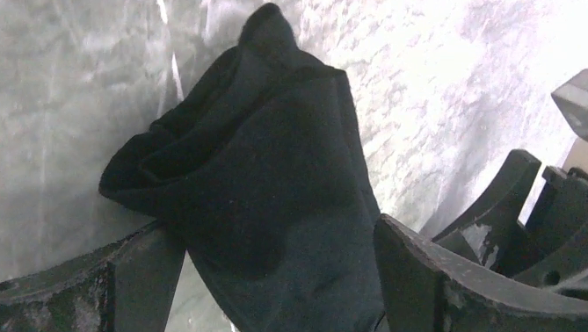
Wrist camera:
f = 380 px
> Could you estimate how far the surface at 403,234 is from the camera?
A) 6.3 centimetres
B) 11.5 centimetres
B)
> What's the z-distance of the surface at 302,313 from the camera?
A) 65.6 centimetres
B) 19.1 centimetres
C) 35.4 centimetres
B)
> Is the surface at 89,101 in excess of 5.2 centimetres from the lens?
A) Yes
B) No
A)
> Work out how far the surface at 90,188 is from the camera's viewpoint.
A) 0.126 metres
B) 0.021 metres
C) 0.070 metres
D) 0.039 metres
A)
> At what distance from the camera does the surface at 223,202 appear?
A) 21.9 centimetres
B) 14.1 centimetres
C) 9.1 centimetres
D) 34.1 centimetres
B)
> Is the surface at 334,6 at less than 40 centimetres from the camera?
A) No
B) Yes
B)
